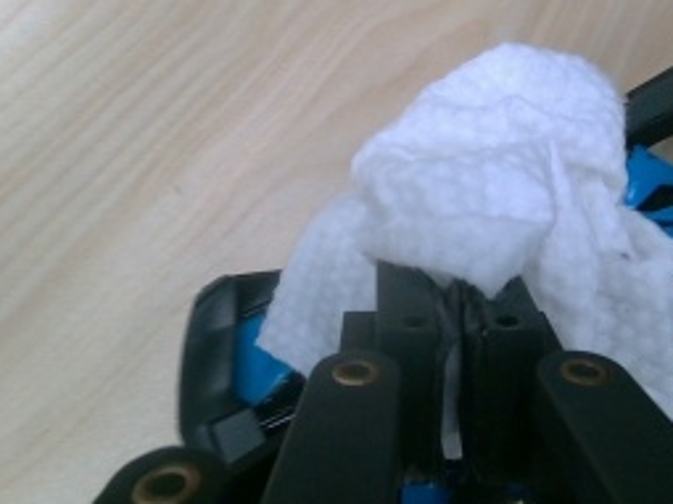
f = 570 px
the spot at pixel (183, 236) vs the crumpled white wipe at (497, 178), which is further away the spot at pixel (183, 236)
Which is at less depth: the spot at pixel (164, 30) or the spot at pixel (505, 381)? the spot at pixel (505, 381)
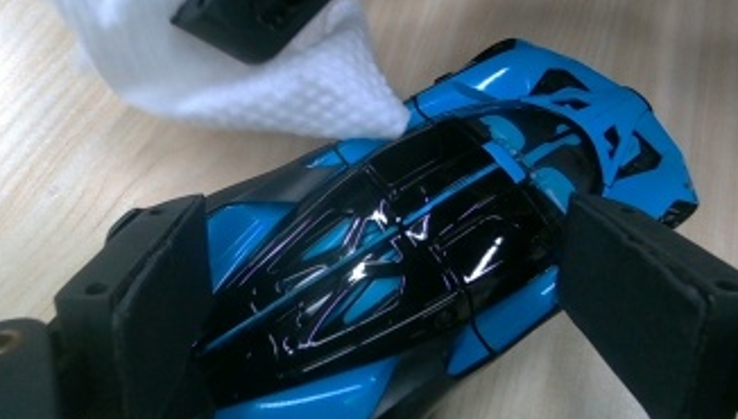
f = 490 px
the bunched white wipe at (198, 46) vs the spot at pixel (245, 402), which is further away the bunched white wipe at (198, 46)
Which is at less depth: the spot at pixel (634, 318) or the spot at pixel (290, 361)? the spot at pixel (634, 318)
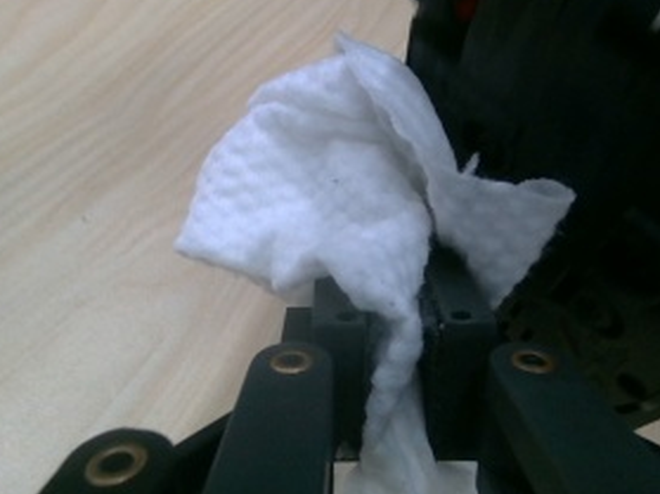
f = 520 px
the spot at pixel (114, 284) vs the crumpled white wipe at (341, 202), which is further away the spot at pixel (114, 284)
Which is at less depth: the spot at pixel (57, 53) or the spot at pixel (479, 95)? the spot at pixel (479, 95)
